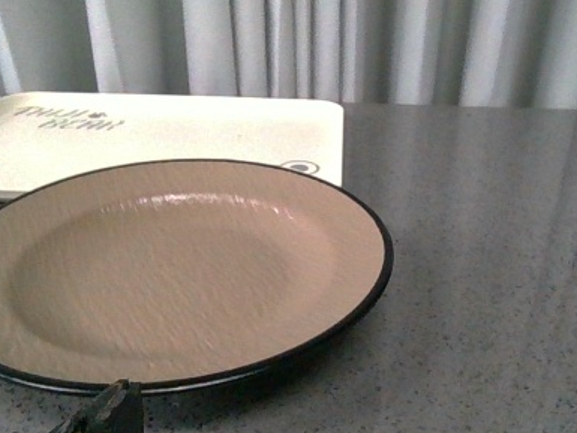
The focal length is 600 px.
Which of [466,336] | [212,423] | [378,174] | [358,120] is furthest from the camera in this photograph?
[358,120]

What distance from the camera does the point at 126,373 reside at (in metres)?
0.227

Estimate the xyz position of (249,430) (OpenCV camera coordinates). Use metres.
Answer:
(-0.017, 0.094, 0.255)

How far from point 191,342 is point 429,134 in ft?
1.377

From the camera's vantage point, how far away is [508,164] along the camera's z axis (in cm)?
55.5

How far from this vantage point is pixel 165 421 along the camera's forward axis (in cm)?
26.1

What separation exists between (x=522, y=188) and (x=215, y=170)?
0.270 meters

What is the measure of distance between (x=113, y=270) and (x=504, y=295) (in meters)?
0.229

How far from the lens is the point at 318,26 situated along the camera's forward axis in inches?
27.54

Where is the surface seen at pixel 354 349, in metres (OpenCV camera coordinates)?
(0.034, 0.070, 0.306)

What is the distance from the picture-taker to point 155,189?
1.264 ft

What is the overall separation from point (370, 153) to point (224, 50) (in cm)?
24.9

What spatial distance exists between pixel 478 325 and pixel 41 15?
2.092 feet

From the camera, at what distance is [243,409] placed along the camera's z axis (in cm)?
26.7

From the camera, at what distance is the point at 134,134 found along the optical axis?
60.9 centimetres

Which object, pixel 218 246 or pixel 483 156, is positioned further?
pixel 483 156

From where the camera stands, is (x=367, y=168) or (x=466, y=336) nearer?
(x=466, y=336)

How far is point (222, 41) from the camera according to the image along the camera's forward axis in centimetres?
71.5

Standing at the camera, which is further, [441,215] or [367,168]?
[367,168]

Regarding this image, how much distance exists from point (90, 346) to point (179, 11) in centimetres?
54.3

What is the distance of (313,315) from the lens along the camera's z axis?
26.3 cm

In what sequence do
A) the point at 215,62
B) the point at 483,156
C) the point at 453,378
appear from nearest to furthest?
the point at 453,378, the point at 483,156, the point at 215,62

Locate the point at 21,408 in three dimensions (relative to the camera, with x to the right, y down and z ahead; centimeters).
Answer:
(-12.1, 8.8, 27.1)
